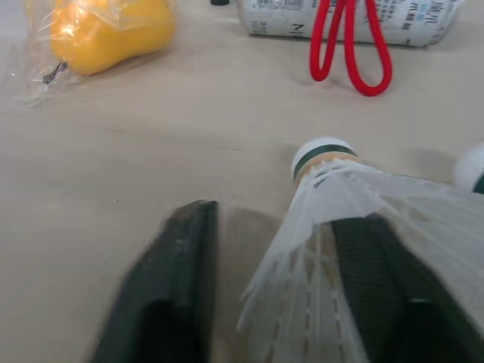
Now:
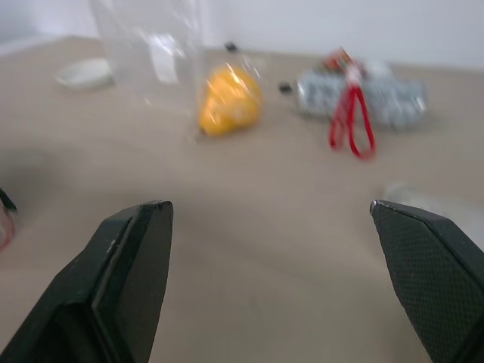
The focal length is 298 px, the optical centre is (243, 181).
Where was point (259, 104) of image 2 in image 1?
[168, 3]
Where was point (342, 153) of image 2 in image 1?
[328, 86]
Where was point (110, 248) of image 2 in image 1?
on the gripper
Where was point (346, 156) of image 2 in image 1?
[337, 90]
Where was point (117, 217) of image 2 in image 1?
on the gripper
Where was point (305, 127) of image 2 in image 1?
[256, 50]
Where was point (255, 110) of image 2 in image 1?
[161, 13]
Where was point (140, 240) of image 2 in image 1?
on the gripper
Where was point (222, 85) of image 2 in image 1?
out of view
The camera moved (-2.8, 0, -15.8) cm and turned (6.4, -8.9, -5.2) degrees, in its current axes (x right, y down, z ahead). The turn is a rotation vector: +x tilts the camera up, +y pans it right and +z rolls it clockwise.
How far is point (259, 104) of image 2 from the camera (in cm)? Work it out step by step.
Match in image 1: (168, 3)
Lens distortion: small
Corrected for the turn = (168, 3) rotated by (-6.4, 8.9, 5.2) degrees = (232, 45)
Disparity in y = 45 - 104 = -59 px
Pixels from centre = 45 - 181 = -136 px
Depth = (focal length * move down - pixels from centre * move ahead) / disparity = (298 * 0 - (-136) * (-15.8)) / (-59) = (0 - 2148.8) / (-59) = -2148.8 / (-59) = 36.4 cm
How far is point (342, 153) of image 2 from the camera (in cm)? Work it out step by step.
Match in image 1: (328, 86)
Lens distortion: small
Corrected for the turn = (328, 86) rotated by (-6.4, 8.9, 5.2) degrees = (385, 127)
Disparity in x = 385 - 342 = 43 px
Pixels from centre = 385 - 243 = 142 px
Depth = (focal length * move right - pixels from centre * move ahead) / disparity = (298 * (-2.8) - 142 * (-15.8)) / 43 = (-834.4 - (-2243.6)) / 43 = 1409.2 / 43 = 32.8 cm
